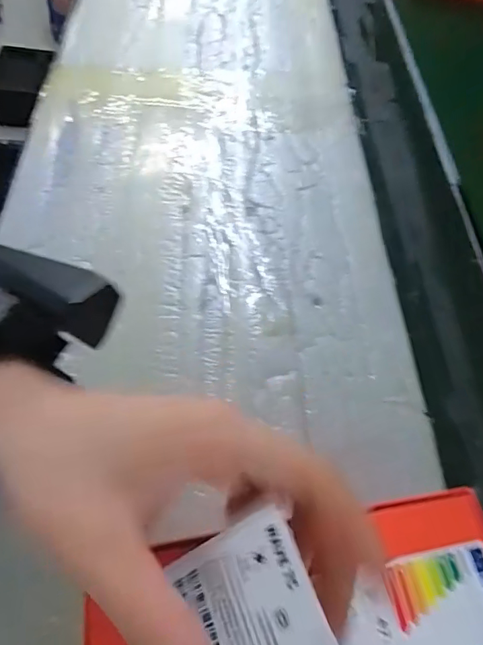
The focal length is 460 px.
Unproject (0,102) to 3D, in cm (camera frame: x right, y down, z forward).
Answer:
(-72.5, -66.6, 136.9)

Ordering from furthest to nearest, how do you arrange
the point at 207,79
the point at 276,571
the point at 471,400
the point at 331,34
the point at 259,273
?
the point at 331,34
the point at 207,79
the point at 259,273
the point at 471,400
the point at 276,571

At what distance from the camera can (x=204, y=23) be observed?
1.703ft

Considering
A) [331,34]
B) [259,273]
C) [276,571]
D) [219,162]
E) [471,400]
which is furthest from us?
[331,34]

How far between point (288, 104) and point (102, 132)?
18.3 cm

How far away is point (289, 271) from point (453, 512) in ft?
0.65

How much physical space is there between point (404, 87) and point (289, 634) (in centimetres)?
50.6

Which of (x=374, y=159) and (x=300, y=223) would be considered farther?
(x=374, y=159)

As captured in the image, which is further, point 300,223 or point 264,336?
point 300,223

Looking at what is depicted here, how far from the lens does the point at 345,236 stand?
0.38m

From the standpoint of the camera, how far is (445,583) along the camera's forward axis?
0.20m

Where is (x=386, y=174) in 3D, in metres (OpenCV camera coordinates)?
(0.135, -0.139, 0.422)

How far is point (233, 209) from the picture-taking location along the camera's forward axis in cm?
37.9

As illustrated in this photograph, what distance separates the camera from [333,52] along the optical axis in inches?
19.62

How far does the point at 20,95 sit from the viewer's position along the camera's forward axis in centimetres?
134.2

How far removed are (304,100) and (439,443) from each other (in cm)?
34.5

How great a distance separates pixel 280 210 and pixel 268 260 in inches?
2.16

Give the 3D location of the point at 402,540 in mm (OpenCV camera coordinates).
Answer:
(73, 98, 210)

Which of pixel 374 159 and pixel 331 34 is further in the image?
pixel 331 34

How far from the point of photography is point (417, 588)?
20.1 centimetres

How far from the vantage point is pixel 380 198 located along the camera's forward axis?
0.41 meters

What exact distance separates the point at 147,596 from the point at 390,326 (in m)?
0.25

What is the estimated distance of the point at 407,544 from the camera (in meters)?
0.21
